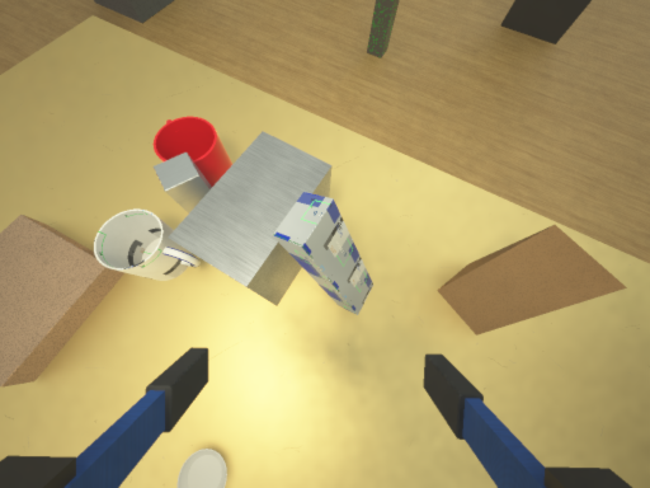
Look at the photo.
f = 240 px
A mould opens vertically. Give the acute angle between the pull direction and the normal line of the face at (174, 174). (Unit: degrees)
0°
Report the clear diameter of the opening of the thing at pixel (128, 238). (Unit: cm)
6.9 centimetres
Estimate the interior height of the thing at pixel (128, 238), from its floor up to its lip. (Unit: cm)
6.8 centimetres
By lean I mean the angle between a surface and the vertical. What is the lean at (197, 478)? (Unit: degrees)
90°
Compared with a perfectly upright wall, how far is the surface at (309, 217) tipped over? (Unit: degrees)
65°
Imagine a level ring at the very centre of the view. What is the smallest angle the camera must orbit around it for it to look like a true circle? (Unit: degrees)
20°
